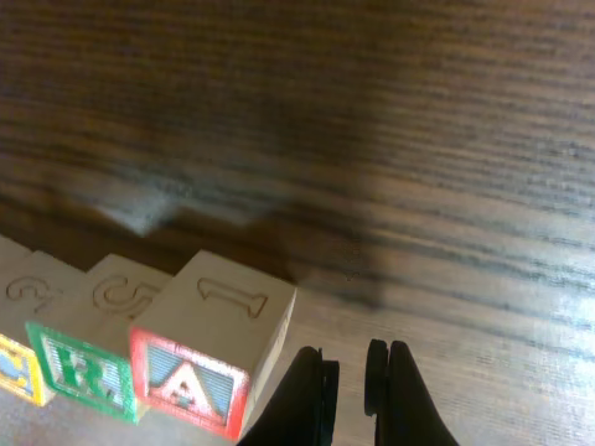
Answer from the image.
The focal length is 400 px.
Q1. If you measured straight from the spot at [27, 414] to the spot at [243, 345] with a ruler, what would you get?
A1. Approximately 19.7 cm.

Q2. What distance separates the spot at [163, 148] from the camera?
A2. Approximately 10.2 cm.

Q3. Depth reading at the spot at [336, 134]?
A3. Approximately 8.5 cm.

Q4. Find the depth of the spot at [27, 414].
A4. Approximately 22.2 cm.

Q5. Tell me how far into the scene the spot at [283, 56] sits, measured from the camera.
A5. Approximately 8.1 cm.

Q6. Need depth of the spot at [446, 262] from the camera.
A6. Approximately 9.2 cm.

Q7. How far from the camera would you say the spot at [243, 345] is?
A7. Approximately 9.3 cm.

